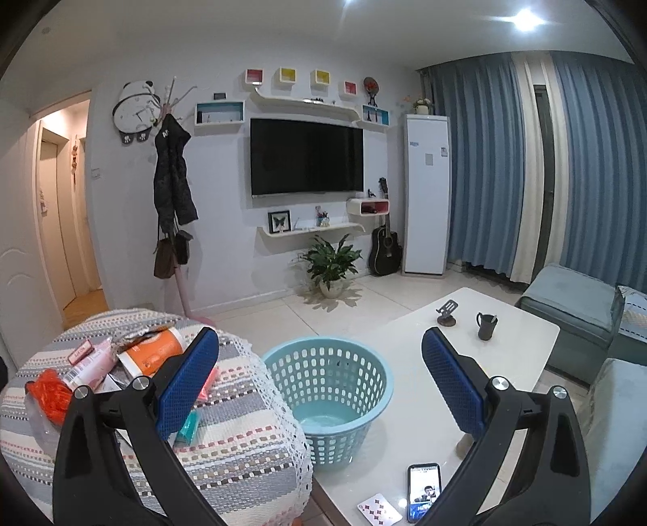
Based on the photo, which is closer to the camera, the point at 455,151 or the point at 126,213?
the point at 126,213

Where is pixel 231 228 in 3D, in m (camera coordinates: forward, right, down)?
(1.815, -0.708, -0.265)

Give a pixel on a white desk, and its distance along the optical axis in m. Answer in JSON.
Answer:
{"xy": [521, 340], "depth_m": 0.779}

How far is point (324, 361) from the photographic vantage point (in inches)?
22.06

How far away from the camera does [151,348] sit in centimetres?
28.7

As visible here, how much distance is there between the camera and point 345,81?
6.295ft

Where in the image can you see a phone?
[422,492]

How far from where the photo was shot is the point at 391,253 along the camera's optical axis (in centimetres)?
260.3

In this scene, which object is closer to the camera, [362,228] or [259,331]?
[259,331]

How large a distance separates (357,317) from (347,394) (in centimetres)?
129.8

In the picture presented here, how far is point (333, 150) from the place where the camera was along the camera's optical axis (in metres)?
2.023

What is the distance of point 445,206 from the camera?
7.359 feet

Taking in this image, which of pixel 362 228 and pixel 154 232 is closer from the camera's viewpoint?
pixel 154 232

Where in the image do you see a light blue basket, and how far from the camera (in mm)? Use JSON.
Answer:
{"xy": [363, 364], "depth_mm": 513}

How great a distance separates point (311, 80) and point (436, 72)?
1.705 meters

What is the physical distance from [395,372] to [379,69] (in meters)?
2.850

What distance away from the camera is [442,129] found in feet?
6.580

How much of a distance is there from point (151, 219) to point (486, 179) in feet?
9.883

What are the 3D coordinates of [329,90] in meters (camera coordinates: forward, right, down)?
(1.904, 0.059, -1.585)

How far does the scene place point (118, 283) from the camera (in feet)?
4.676
